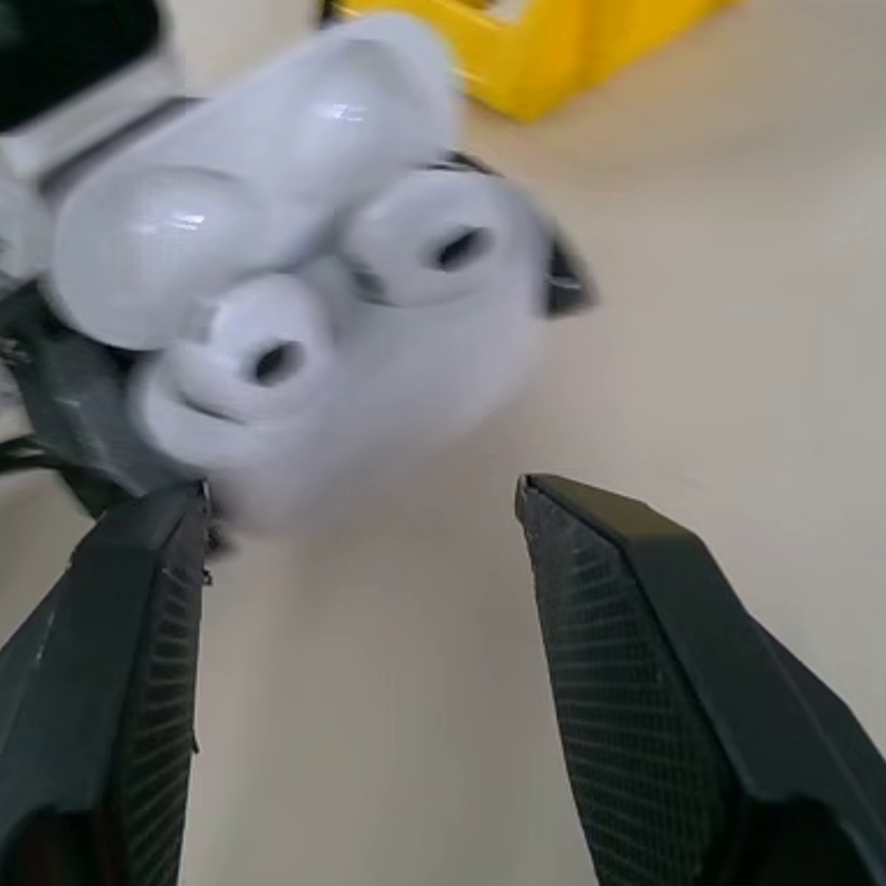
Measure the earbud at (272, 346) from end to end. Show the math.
Physical span ≈ 2.3 cm
Endpoints: (180, 393), (327, 319)
Apparent span = √((327 − 180)² + (393 − 319)²) = 165 px
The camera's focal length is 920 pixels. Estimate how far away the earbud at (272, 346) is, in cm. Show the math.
Distance = focal length × physical span ÷ apparent span = 920 × 2.3 ÷ 165 = 12.8 cm
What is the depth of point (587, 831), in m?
0.080
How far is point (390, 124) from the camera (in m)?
0.123
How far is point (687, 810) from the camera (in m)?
0.061
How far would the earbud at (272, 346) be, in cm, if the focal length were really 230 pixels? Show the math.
Distance = focal length × physical span ÷ apparent span = 230 × 2.3 ÷ 165 = 3.2 cm
